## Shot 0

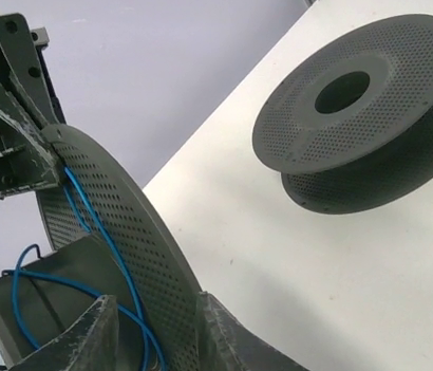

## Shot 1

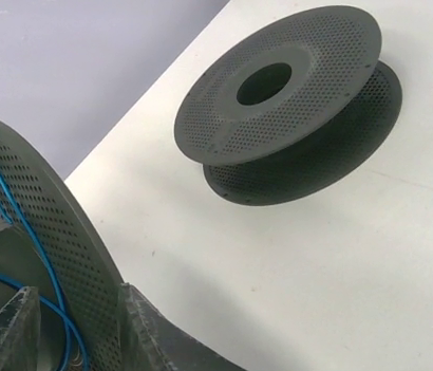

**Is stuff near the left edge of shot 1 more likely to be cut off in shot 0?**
No.

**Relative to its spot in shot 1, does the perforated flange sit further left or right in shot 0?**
Right.

